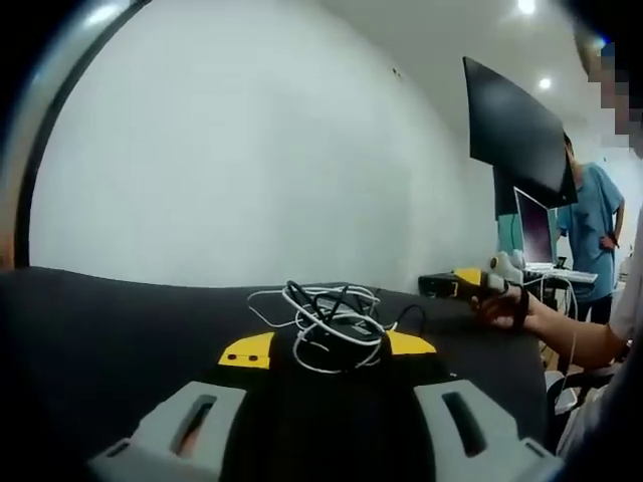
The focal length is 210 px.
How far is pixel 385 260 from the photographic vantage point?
3.545 feet

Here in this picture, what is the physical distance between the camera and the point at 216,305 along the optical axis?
1.226ft

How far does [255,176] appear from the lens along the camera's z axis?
2.040 feet

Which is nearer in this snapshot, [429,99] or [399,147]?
[399,147]

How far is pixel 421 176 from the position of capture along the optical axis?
138.1 centimetres

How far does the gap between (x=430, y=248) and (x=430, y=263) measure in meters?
0.117

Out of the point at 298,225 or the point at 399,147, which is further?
the point at 399,147

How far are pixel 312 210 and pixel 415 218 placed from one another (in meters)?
0.825

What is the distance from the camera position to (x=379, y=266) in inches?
41.21

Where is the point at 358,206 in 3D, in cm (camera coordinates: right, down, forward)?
(14.4, -15.7, 93.6)

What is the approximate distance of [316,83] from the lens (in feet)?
2.523

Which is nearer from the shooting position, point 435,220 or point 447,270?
point 435,220

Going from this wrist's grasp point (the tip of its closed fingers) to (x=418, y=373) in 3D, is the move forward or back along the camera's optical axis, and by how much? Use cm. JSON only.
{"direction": "back", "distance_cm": 5.9}

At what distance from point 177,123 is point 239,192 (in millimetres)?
307

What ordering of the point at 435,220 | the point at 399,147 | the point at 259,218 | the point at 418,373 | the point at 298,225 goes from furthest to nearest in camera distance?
the point at 435,220, the point at 399,147, the point at 298,225, the point at 259,218, the point at 418,373

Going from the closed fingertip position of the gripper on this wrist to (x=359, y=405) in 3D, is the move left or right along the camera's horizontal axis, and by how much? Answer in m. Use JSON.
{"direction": "right", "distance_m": 0.031}

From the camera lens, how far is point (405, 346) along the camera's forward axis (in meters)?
0.088

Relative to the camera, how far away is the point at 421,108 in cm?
150.5

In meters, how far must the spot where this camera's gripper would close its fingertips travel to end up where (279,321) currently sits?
0.251

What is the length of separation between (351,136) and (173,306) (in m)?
0.950

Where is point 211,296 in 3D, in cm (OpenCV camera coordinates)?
(-26.9, 13.0, 43.7)

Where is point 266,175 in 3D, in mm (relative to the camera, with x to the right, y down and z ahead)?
(-191, -214, 647)

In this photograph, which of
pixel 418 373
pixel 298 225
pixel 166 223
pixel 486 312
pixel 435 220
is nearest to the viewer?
pixel 418 373

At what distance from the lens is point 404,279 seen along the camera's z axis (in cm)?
122.2

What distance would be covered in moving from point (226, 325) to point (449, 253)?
2.048 m

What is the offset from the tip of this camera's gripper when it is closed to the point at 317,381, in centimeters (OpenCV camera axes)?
(-0.5, 8.7, 5.2)

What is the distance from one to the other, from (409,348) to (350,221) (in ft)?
2.718
